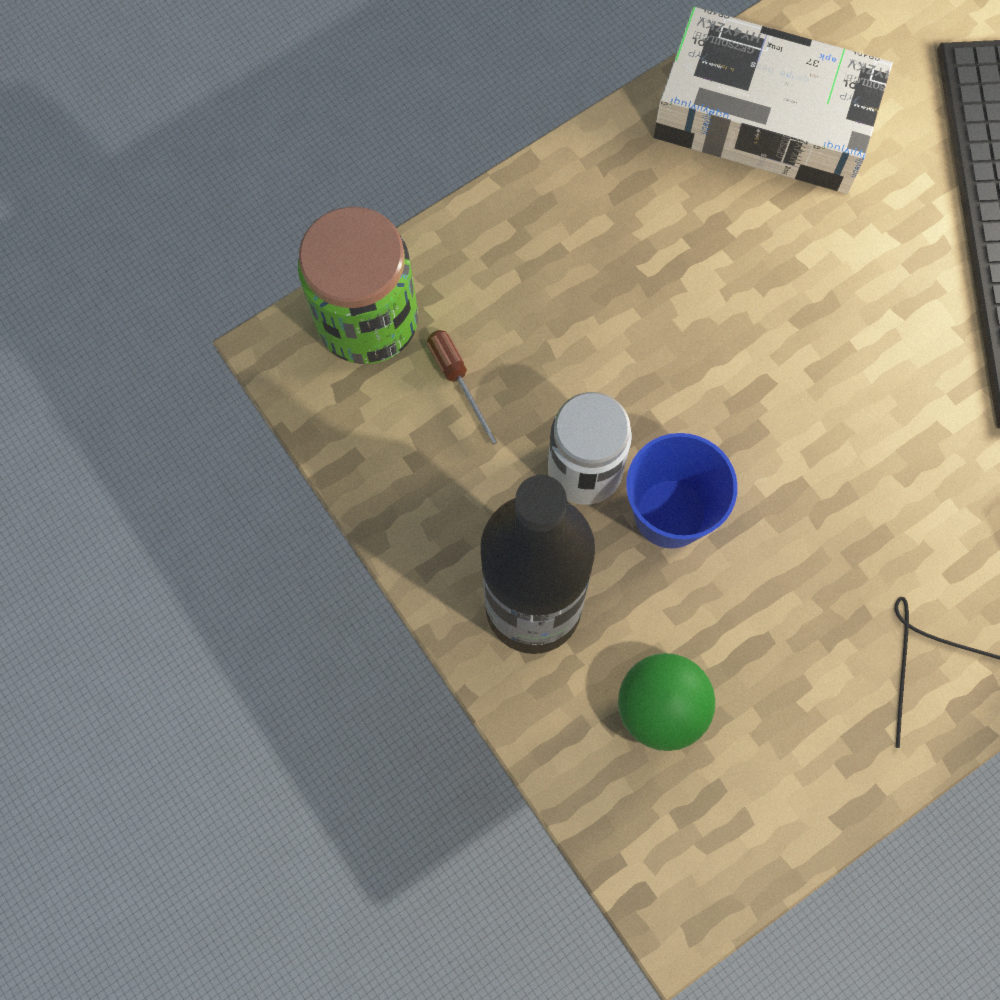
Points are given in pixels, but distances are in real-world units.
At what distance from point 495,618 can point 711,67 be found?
1.661 ft

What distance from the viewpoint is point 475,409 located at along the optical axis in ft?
3.673

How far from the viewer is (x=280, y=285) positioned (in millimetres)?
1877

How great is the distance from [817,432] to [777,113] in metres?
0.268

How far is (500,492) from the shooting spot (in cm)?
111.2

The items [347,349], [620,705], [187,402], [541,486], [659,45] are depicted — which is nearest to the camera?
[541,486]

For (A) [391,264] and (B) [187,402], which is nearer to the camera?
(A) [391,264]

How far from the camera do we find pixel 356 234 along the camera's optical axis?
104.2cm

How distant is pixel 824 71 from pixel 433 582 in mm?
538

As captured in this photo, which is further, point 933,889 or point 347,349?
point 933,889

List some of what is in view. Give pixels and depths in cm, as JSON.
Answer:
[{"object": "ball", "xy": [666, 702], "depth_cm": 99.2}, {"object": "box", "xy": [771, 100], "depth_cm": 114.3}]

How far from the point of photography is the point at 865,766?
1.048m

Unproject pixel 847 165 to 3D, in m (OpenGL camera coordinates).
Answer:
(0.290, 0.279, -1.144)

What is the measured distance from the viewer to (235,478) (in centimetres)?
180.0

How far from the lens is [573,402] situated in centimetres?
101.9

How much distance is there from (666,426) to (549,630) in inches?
9.08

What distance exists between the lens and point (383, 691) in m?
1.719

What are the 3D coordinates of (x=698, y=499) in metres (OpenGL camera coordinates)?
(0.160, 0.000, -1.105)
